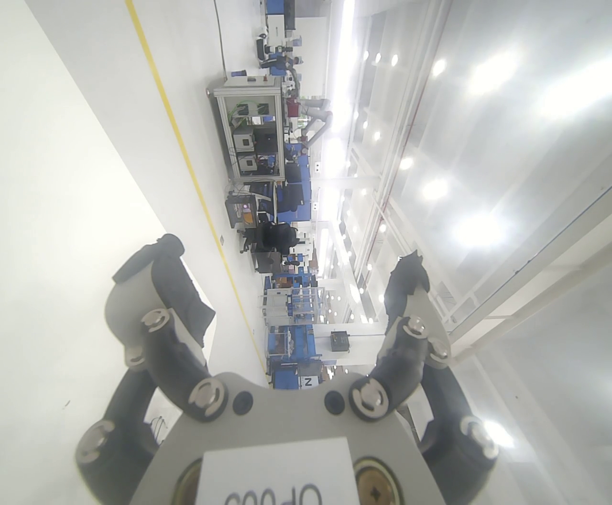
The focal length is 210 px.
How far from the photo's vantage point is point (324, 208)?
6.310m

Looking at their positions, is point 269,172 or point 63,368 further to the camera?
point 269,172

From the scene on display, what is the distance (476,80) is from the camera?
10.370 ft

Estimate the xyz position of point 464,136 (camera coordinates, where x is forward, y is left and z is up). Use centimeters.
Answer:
(348.8, -278.7, 187.2)

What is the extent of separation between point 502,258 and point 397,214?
250.9 cm

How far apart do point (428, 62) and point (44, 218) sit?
5.626 metres

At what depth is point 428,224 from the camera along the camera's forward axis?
468.7 centimetres

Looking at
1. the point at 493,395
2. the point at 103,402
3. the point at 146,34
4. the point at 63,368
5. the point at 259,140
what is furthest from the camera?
the point at 493,395

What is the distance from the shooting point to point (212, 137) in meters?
2.688

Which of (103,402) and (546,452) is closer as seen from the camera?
(103,402)

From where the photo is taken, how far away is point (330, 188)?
604.3 centimetres

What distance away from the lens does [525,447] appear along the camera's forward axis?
134.63 inches

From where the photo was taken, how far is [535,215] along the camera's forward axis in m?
2.814

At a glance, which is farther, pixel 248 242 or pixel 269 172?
pixel 248 242

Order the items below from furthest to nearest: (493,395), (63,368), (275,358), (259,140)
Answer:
1. (275,358)
2. (493,395)
3. (259,140)
4. (63,368)

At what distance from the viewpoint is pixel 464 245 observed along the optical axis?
394.7 centimetres

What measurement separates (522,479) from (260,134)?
6.768 meters

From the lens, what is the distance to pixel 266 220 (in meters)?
4.091

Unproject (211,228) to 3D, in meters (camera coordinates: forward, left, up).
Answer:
(2.606, 1.020, 0.270)

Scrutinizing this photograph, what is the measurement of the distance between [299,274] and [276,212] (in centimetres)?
288.4

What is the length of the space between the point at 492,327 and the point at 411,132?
4251 millimetres

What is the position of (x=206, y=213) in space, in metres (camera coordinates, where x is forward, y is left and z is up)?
(2.484, 1.023, 0.436)

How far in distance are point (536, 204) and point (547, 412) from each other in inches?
124.61
